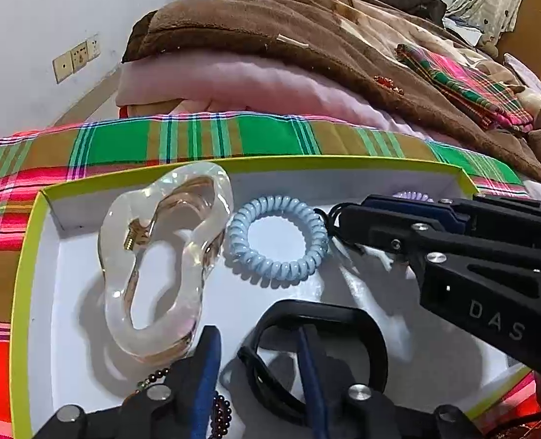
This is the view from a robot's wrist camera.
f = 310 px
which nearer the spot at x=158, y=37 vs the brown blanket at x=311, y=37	The spot at x=158, y=37
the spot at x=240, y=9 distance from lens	36.4 centimetres
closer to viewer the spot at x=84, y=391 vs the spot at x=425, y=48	The spot at x=84, y=391
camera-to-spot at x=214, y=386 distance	8.5 centimetres
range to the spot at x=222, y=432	10.0 centimetres
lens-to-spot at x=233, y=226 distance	15.8 centimetres
